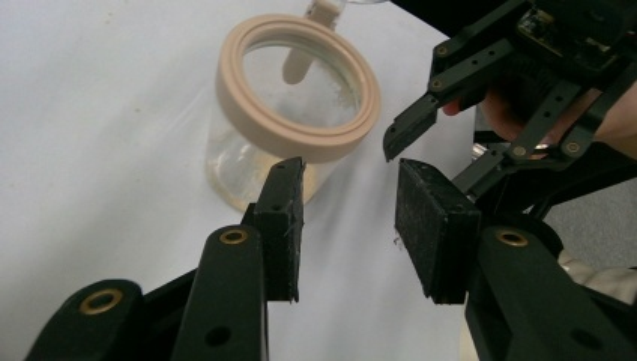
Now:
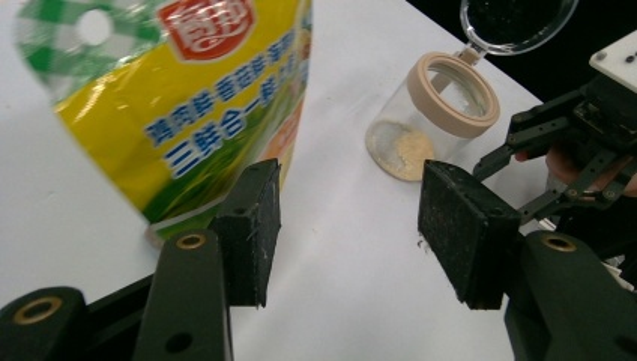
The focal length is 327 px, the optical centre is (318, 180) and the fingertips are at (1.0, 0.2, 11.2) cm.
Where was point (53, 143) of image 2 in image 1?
out of view
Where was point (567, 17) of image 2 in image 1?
out of view
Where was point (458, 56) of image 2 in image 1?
[306, 15]
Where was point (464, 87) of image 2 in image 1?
[329, 64]
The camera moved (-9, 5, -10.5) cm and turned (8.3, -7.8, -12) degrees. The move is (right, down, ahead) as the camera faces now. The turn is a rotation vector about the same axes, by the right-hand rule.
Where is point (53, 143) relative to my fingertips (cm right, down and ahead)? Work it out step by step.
Same point in image 1: out of view, so can't triangulate
Depth by eye ≈ 22.0 cm
Right of the camera ≈ -18.0 cm
Down from the camera ≈ -2.5 cm
From the fingertips = (right, down, depth) - fingertips = (-18.0, -2.5, 22.0) - (1.0, 0.2, 11.2) = (-19.0, -2.7, 10.8) cm
Is that point where the fingertips would close? no
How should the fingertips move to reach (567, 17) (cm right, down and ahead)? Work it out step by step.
Same point in image 1: out of view, so can't triangulate
Depth by eye ≈ 24.6 cm
Right of the camera ≈ 18.9 cm
Down from the camera ≈ -12.4 cm
From the fingertips = (right, down, depth) - fingertips = (18.9, -12.4, 24.6) - (1.0, 0.2, 11.2) = (17.9, -12.6, 13.4) cm
Is that point where the fingertips would close? no
